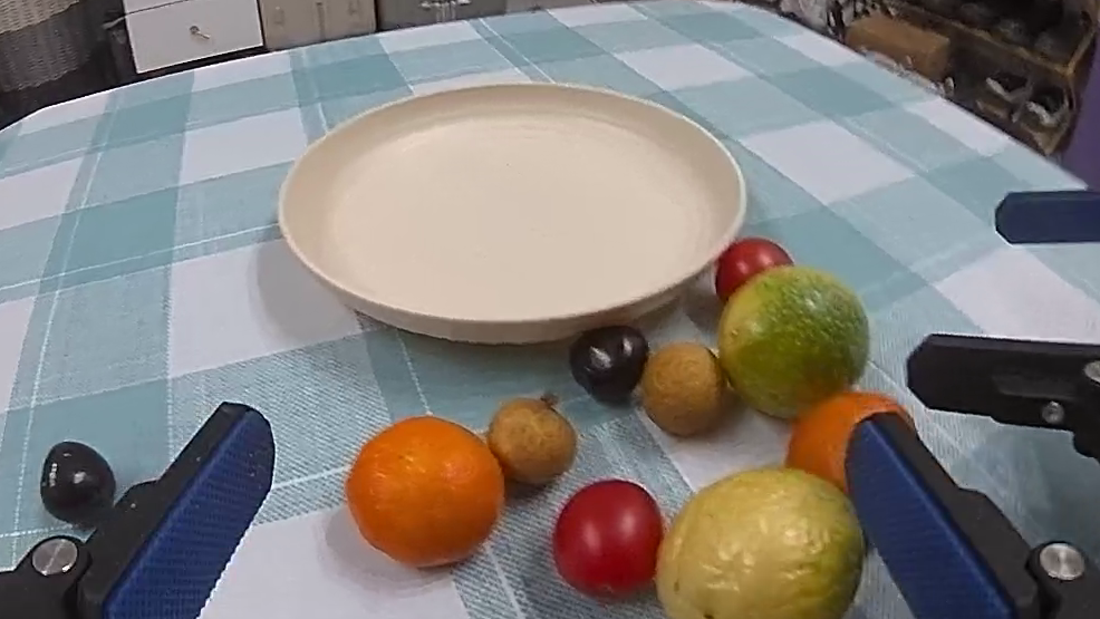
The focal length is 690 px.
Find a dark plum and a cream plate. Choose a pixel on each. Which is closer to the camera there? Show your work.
Dark plum: at (607, 364), depth ≈ 24.8 cm
Cream plate: at (510, 194), depth ≈ 37.0 cm
Depths: 24.8 < 37.0
Answer: dark plum
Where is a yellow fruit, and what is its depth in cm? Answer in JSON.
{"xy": [761, 564], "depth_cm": 14.4}
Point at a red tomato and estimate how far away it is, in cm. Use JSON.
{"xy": [607, 537], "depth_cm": 17.6}
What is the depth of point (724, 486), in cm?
16.9
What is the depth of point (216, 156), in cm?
42.2
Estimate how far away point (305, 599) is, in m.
0.179
